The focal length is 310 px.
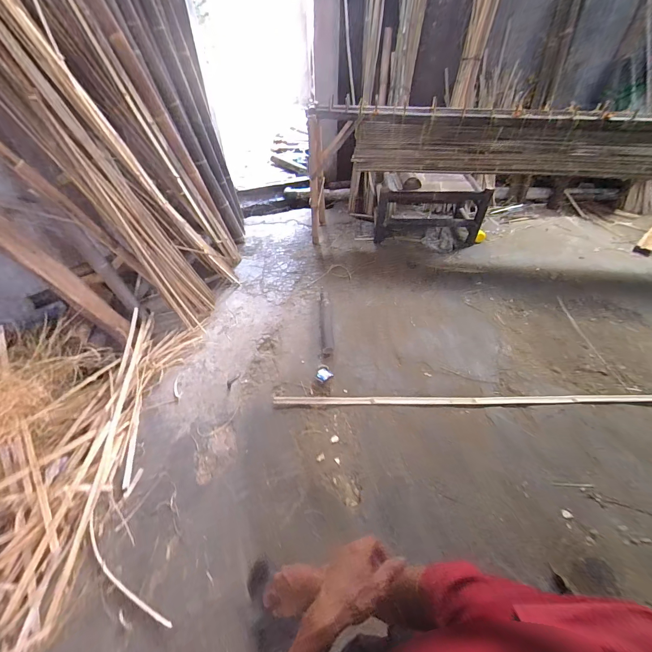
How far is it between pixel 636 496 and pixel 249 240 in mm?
2673

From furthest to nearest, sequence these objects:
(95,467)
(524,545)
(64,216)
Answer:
(64,216)
(95,467)
(524,545)

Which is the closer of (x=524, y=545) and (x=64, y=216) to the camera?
(x=524, y=545)

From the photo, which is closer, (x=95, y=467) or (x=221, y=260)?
(x=95, y=467)

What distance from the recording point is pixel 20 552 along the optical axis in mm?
1049

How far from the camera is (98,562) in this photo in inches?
41.61

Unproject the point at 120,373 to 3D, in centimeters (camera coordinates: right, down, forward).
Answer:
(-101.6, 23.4, 152.6)

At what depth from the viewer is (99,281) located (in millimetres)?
1656

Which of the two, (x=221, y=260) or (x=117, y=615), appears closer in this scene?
(x=117, y=615)

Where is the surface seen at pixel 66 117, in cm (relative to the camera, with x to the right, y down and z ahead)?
(-110.9, -88.7, 131.6)

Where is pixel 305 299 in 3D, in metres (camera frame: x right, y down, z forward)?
(-0.137, -0.175, 2.029)

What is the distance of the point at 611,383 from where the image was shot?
5.361 ft

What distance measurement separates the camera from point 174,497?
3.999ft

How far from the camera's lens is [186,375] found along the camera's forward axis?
1631 mm

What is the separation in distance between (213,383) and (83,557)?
30.67 inches

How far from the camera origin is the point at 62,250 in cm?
168.6

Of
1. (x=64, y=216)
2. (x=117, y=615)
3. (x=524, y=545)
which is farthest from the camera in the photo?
(x=64, y=216)

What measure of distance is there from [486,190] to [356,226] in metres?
1.025

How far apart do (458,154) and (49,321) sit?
8.330ft

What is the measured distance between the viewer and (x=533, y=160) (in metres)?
1.979

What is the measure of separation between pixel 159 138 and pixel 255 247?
92.7 centimetres

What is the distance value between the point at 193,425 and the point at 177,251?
1026 millimetres

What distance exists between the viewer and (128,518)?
1159 mm
